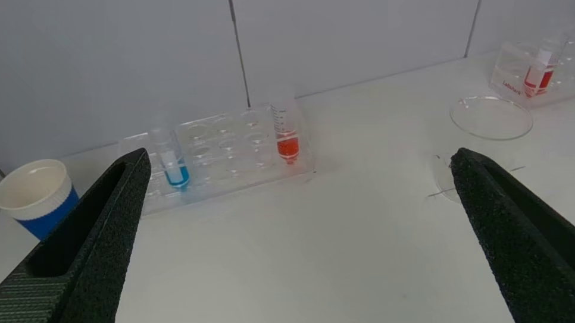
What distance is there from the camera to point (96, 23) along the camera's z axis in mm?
493

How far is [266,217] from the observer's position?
473 millimetres

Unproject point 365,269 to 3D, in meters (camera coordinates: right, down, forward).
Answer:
(0.082, 0.115, 0.407)

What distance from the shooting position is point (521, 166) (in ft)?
1.61

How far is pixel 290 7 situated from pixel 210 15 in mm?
116

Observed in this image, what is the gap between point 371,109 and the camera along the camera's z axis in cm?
61.6

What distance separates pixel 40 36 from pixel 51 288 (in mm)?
534

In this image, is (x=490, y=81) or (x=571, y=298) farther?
(x=490, y=81)

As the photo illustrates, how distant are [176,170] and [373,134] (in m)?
0.29

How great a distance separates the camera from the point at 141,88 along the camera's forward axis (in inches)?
22.58

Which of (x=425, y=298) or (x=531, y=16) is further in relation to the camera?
(x=531, y=16)

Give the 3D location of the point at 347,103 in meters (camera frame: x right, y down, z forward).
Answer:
(0.098, -0.095, 0.637)

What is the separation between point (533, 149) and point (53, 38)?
64.4 centimetres

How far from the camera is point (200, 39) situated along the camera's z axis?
0.55 meters

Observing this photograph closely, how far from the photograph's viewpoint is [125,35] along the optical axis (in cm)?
51.4

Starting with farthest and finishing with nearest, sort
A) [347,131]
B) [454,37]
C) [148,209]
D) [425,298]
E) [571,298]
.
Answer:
[454,37] > [347,131] > [148,209] > [425,298] > [571,298]

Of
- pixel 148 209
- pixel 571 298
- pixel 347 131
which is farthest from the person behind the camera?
pixel 347 131

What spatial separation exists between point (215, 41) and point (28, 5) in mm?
235

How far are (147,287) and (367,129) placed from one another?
37.1 centimetres

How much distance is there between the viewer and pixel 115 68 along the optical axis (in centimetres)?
53.9

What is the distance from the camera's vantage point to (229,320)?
0.38 meters

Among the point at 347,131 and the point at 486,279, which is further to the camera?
the point at 347,131

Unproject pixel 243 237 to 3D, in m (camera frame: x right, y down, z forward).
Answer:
(-0.052, 0.091, 0.454)
